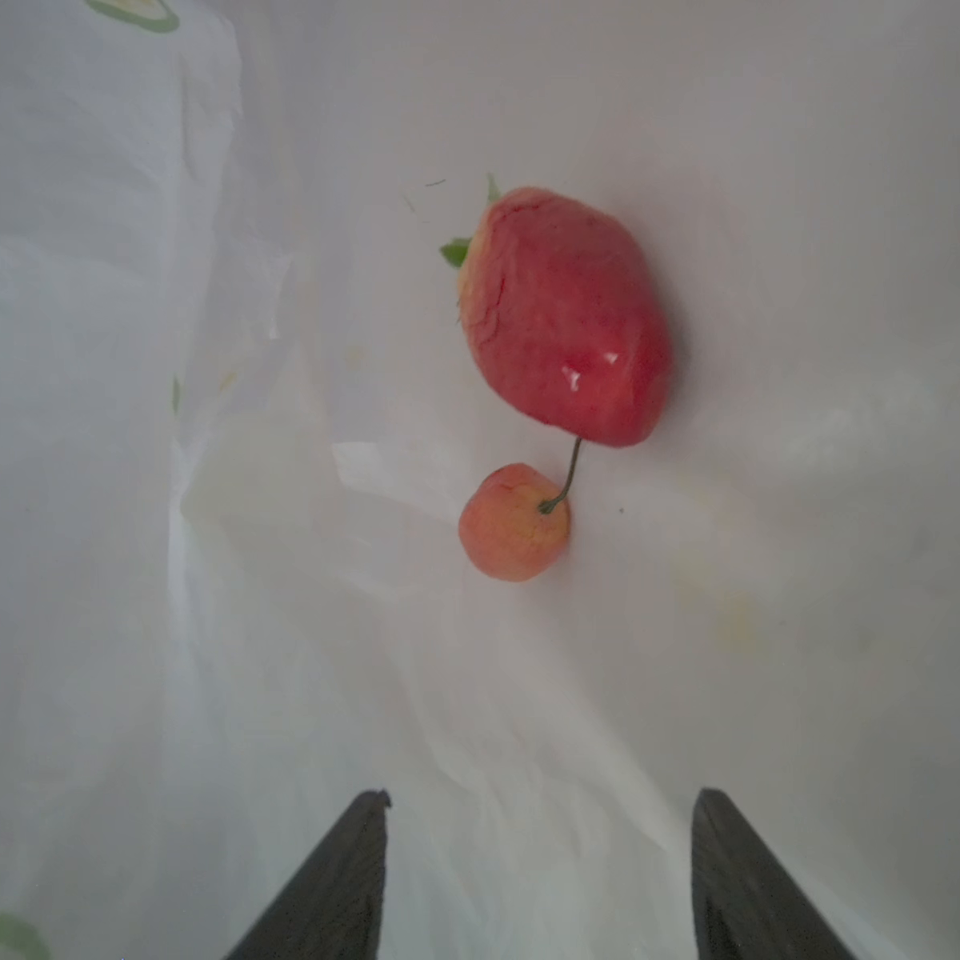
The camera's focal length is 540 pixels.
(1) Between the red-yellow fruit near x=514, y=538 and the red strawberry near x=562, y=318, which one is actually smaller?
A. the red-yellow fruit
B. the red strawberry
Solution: A
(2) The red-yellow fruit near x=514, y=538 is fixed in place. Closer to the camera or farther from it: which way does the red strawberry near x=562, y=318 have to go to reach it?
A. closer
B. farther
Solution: B
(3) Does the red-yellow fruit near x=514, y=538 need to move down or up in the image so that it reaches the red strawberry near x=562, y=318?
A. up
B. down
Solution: A
